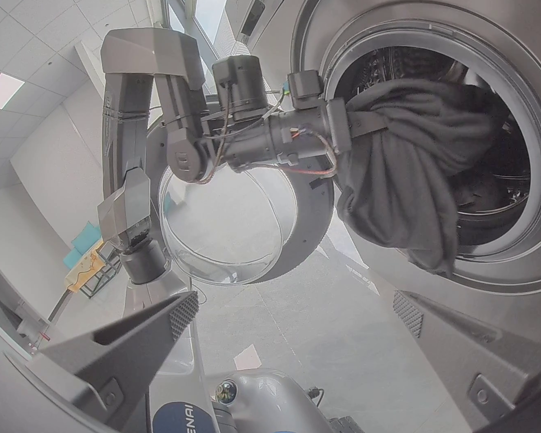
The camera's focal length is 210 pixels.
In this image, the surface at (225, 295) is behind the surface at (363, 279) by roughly 0.349 metres.
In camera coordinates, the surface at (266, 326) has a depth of 0.732 metres.
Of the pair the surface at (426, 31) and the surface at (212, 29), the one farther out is the surface at (212, 29).
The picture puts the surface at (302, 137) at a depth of 0.170 metres.
